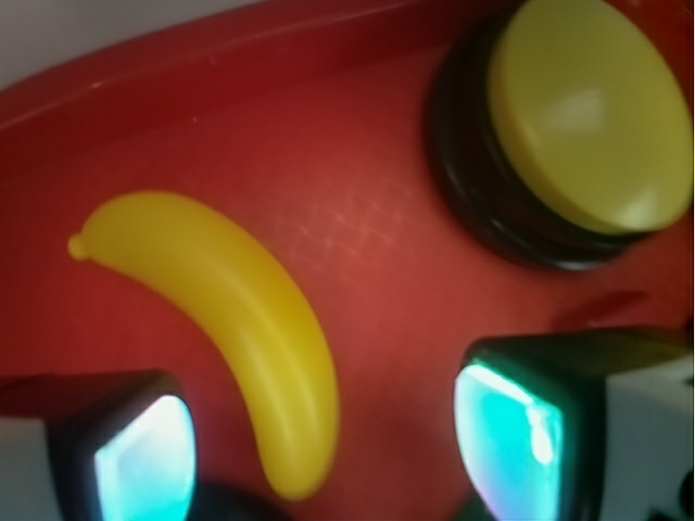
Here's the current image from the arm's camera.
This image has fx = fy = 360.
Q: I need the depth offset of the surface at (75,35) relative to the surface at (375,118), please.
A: around -2.9 cm
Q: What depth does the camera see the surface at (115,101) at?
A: around 9.4 cm
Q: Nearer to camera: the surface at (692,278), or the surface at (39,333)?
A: the surface at (39,333)
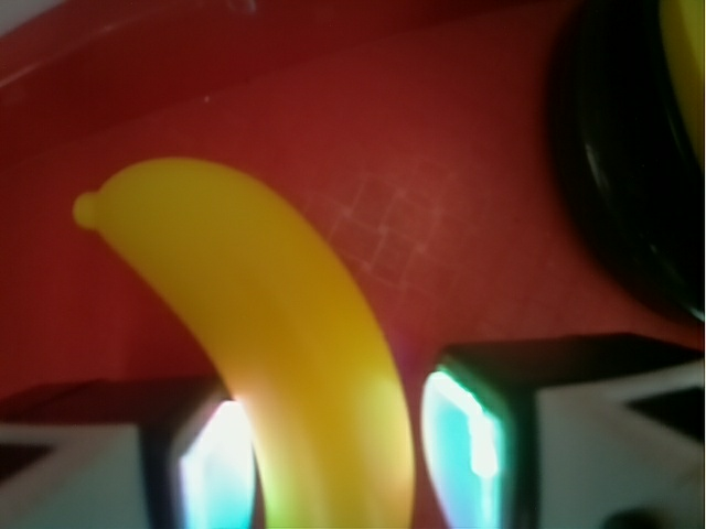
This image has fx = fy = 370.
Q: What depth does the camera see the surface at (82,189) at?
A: around 7.3 cm
